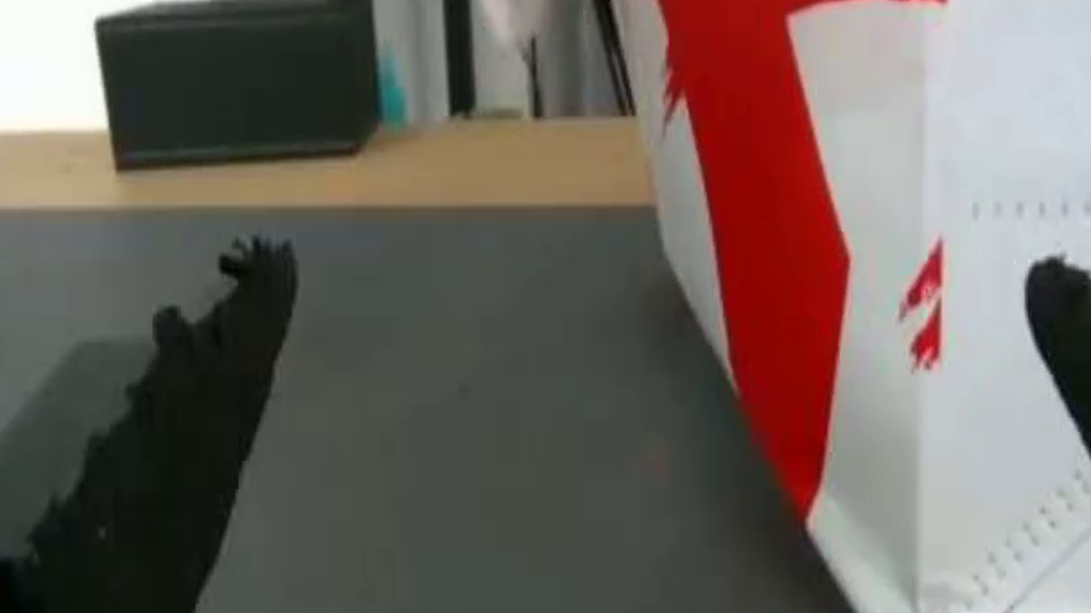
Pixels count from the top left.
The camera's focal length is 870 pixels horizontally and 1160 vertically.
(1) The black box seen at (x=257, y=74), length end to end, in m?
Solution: 0.216 m end to end.
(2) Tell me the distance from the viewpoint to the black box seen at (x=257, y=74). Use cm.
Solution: Somewhere near 70.9 cm.
